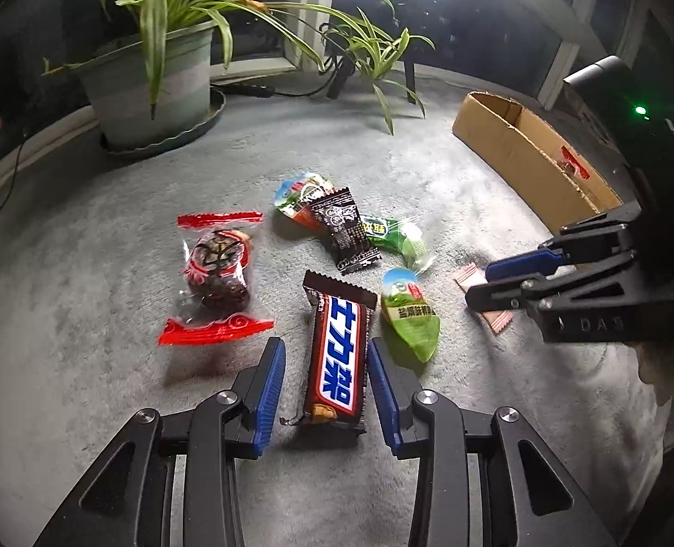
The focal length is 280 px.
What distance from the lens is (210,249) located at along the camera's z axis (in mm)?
132

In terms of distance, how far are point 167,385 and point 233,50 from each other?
458mm

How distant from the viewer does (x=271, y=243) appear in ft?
0.562

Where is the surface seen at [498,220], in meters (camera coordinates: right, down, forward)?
(0.150, -0.049, 0.225)

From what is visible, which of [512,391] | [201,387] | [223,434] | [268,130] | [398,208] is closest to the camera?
[223,434]

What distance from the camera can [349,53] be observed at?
0.239 meters

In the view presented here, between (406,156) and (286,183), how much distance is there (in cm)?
13.6

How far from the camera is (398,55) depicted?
228 mm

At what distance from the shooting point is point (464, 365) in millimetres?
146

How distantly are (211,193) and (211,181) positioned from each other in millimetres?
15

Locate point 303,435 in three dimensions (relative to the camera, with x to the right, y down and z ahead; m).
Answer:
(-0.015, 0.077, 0.115)

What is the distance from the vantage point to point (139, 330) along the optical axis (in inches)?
4.98

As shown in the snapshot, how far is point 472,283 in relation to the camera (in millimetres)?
179

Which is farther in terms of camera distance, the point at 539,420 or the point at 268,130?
the point at 268,130

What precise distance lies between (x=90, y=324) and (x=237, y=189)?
0.143m

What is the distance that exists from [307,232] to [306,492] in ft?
0.498

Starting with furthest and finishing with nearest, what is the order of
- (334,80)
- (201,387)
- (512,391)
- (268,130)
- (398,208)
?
(334,80)
(268,130)
(398,208)
(512,391)
(201,387)

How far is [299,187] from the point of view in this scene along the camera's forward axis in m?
0.177

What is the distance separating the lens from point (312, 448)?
0.370ft

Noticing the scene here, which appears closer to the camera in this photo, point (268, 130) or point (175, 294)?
point (175, 294)

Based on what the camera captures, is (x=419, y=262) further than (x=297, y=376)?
Yes

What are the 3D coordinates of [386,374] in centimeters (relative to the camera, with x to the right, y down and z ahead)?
(1.7, 3.4, 9.0)

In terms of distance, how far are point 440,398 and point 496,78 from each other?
2.834 feet
